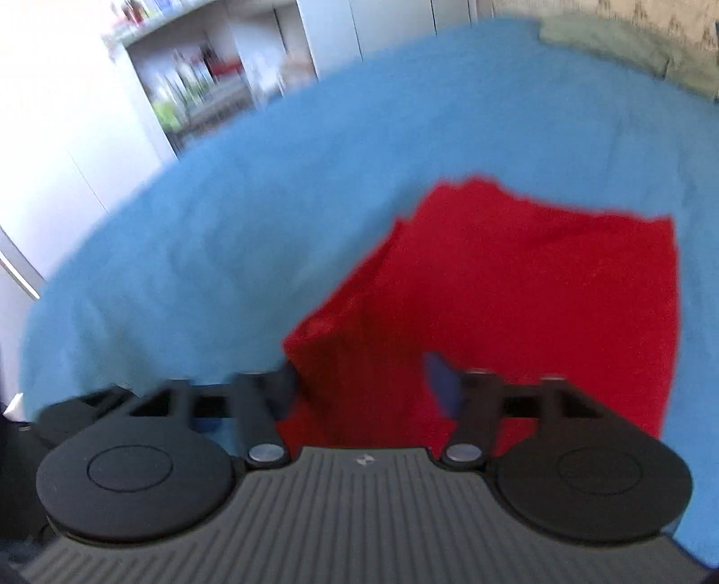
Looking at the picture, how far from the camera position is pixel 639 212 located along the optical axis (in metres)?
0.273

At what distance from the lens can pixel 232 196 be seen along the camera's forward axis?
400 mm

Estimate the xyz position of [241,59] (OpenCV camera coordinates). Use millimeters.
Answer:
(-417, -759, 875)

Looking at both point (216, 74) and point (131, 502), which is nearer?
point (131, 502)

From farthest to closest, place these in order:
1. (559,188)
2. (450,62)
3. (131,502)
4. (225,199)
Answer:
(450,62)
(225,199)
(559,188)
(131,502)

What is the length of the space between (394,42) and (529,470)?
123.0 centimetres

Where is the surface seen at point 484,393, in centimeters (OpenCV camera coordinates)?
(3.2, 3.0, 8.3)

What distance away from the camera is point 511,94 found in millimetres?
494

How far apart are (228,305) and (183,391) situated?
224 mm

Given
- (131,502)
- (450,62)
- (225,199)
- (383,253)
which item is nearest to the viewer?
(131,502)

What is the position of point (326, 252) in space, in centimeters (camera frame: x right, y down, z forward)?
(-3.5, -3.0, 31.0)

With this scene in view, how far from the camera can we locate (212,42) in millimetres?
847

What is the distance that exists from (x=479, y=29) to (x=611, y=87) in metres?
0.587

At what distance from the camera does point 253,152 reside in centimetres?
46.2

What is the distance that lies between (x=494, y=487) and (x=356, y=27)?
3.525 ft

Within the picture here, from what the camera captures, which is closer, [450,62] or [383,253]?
[383,253]

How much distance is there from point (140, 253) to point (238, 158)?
208mm

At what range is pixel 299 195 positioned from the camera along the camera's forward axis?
1.233ft

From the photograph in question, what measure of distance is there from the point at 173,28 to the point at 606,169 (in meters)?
1.260

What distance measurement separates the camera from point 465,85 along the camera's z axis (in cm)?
53.4

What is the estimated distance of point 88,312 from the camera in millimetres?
318

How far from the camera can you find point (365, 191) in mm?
360

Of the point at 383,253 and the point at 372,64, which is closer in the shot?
the point at 383,253
